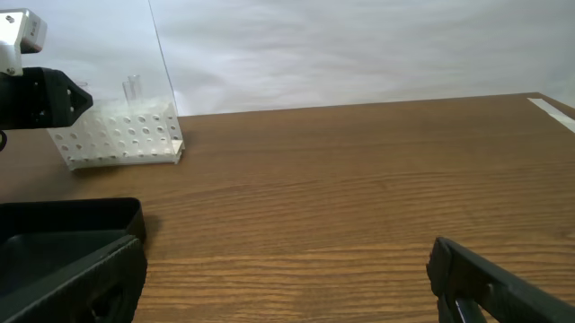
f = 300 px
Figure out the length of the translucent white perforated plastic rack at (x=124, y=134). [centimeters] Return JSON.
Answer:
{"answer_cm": 18.8}
